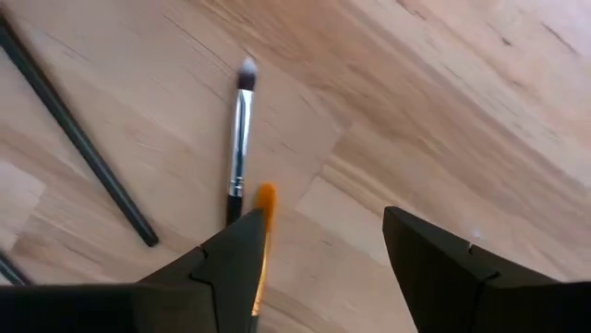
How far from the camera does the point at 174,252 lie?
12.5 centimetres

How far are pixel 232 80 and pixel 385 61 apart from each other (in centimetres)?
5.9

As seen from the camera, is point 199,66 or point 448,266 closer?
point 448,266

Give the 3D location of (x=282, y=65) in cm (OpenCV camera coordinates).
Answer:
(-0.7, -3.8, 11.3)

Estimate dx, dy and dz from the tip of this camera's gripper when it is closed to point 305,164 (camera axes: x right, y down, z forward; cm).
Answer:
(-0.9, -2.0, 1.1)

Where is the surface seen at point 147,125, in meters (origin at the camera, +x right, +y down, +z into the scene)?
(-0.060, -0.016, 0.115)

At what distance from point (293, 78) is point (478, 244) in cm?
10.7

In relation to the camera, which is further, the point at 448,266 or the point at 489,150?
the point at 489,150

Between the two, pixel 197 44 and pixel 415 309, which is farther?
pixel 197 44

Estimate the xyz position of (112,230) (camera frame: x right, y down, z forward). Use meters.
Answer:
(-0.078, 0.026, 0.122)

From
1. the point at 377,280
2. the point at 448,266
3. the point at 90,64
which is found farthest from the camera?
the point at 377,280

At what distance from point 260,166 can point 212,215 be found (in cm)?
2.9

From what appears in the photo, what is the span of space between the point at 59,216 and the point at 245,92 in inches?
3.60

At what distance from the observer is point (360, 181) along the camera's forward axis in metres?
0.12

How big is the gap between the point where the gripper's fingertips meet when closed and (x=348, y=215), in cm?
1.9

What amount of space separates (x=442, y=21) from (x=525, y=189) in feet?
0.26

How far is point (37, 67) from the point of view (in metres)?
0.11

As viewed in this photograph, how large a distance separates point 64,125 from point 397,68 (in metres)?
0.13

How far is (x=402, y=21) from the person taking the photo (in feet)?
0.37

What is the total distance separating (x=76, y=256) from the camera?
0.12m

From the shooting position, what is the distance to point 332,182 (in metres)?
0.12

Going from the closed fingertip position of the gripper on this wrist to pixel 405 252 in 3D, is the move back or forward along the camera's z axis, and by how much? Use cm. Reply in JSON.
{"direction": "back", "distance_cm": 2.2}

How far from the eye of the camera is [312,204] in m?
0.12

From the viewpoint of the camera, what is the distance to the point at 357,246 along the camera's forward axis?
0.13 m

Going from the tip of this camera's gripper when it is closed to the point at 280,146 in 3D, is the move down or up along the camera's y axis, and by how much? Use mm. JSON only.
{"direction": "up", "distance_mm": 26}

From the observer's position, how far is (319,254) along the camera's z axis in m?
0.13

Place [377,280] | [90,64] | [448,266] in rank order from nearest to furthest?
[448,266] < [90,64] < [377,280]
